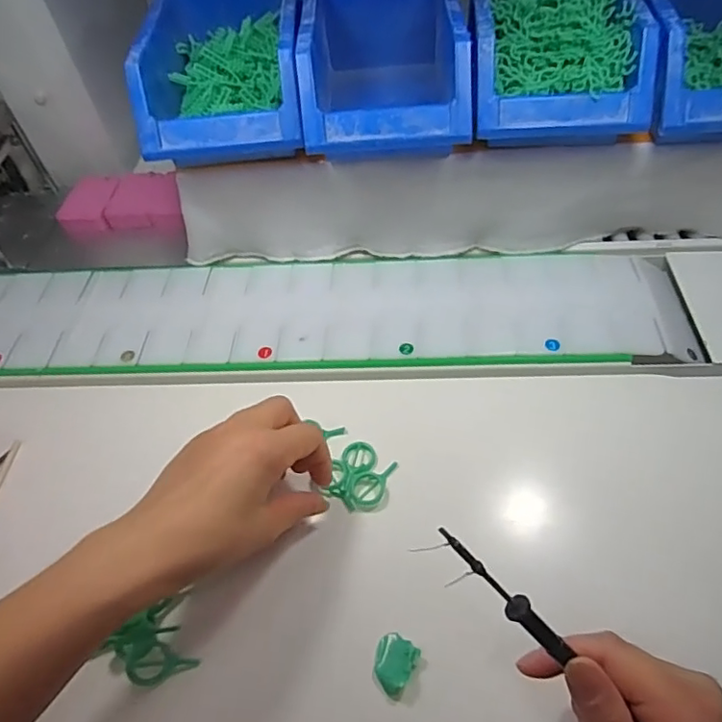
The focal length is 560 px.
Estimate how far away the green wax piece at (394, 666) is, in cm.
31.4
